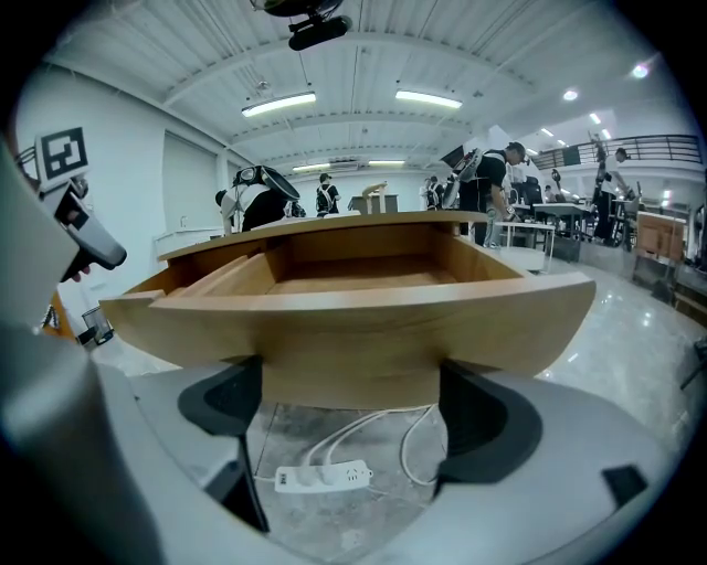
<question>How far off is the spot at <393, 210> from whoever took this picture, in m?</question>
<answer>About 1.593 meters</answer>
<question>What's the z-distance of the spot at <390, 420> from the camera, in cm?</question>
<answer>About 32.4 centimeters</answer>
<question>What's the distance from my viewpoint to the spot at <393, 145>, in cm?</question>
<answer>About 404.2 centimeters</answer>
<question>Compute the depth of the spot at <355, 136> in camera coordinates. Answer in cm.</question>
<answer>About 350.9 centimeters</answer>
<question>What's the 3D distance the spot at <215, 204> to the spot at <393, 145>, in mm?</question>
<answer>About 4901 millimeters</answer>
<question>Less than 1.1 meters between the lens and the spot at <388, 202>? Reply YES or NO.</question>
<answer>NO</answer>
